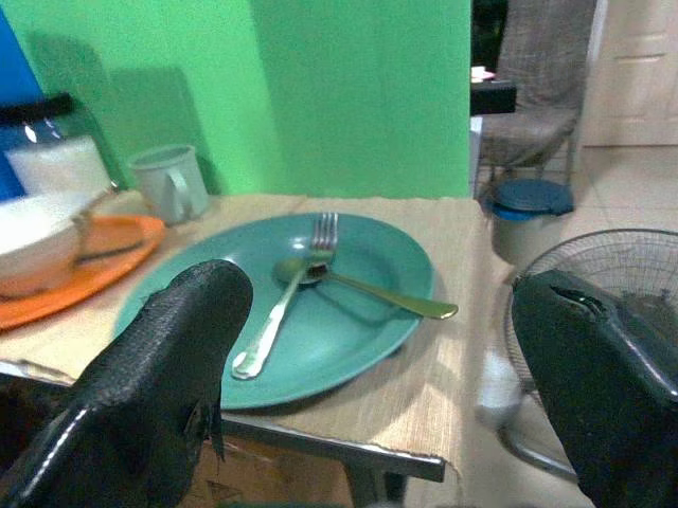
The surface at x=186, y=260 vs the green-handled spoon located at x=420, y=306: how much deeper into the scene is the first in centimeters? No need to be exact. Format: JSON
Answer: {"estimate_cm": 11}
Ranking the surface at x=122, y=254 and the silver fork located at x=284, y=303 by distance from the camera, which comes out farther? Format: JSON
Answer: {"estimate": "surface at x=122, y=254"}
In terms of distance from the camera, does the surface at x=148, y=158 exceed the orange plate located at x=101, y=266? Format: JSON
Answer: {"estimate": true}
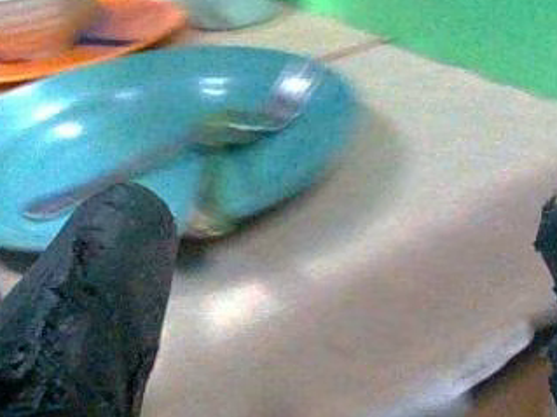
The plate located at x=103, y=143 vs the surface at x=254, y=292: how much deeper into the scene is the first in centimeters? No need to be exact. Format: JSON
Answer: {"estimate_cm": 12}
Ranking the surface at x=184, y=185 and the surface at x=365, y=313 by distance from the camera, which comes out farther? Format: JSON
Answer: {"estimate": "surface at x=184, y=185"}
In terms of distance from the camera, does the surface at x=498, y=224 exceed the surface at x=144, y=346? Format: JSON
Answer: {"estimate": true}
